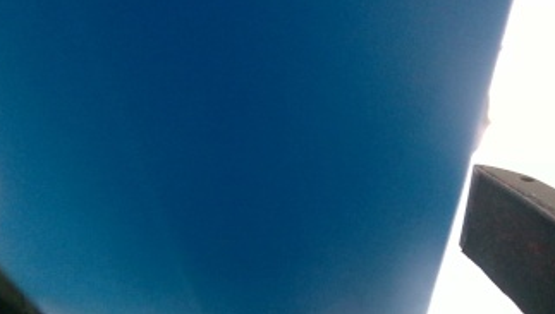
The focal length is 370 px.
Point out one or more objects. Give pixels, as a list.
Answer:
- bottle [219, 124]

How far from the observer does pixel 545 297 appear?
0.239 ft

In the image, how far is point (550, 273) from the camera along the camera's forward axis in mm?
71

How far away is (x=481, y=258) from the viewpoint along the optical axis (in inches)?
3.49

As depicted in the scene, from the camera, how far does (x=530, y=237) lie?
75 mm

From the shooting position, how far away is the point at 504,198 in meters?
0.080
